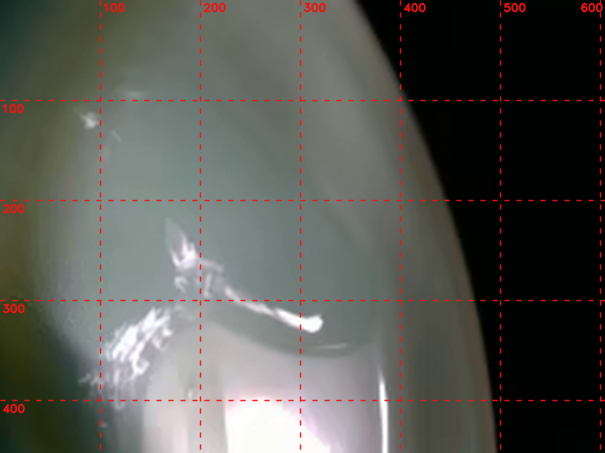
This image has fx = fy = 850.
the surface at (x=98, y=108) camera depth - 10.9 centimetres
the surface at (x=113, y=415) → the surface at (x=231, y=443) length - 1.6 centimetres
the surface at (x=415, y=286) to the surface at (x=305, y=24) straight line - 3.2 centimetres
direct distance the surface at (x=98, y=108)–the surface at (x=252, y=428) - 4.3 centimetres
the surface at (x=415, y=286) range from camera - 9.6 centimetres
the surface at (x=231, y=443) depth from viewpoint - 10.7 centimetres
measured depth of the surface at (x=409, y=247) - 9.5 centimetres
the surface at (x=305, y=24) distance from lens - 9.8 centimetres
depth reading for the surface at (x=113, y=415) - 11.2 centimetres
